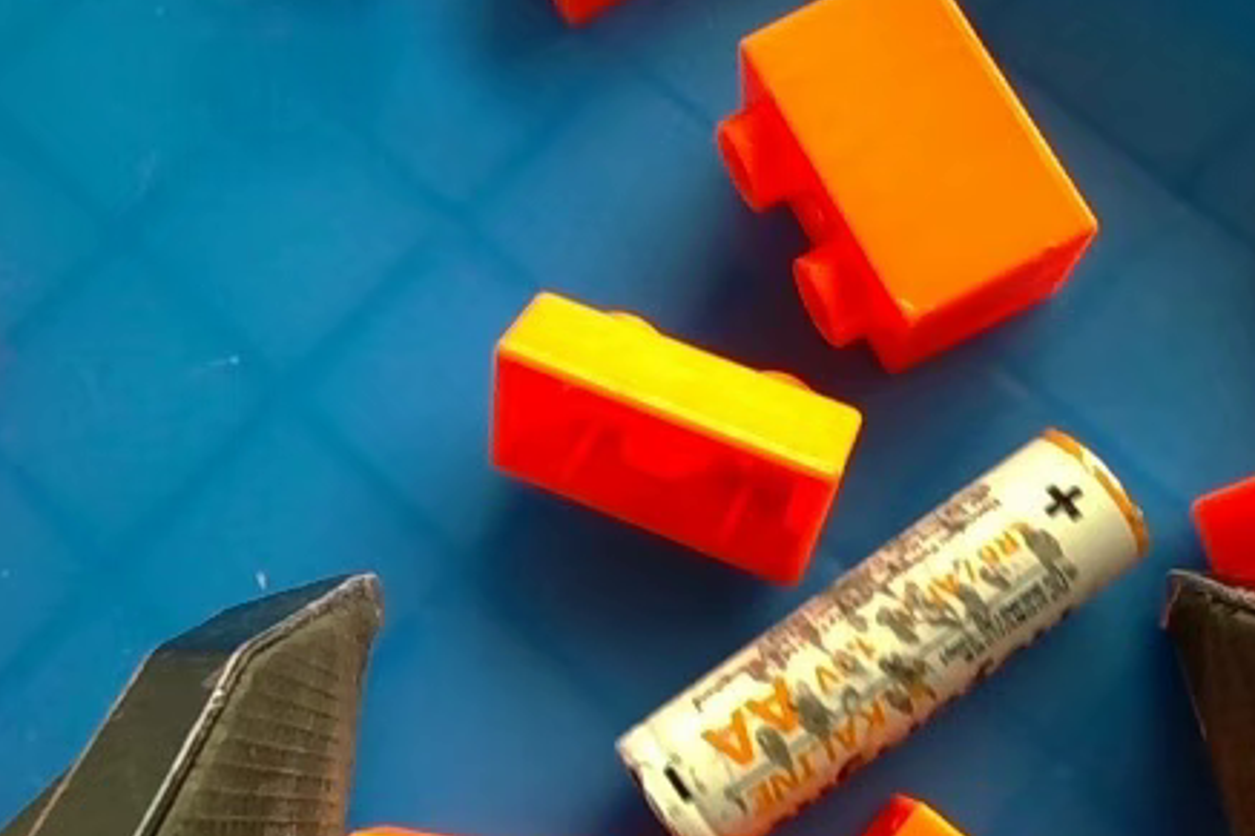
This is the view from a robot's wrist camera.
Question: open gripper how much for the battery? Give it in centimetres. Just the number.
Answer: 1.4

Question: How much length does the battery have? Give it in centimetres. Just the number.
Answer: 5.0

Question: please estimate depth for the battery
Give it in centimetres. Just the number.
Answer: 9.9

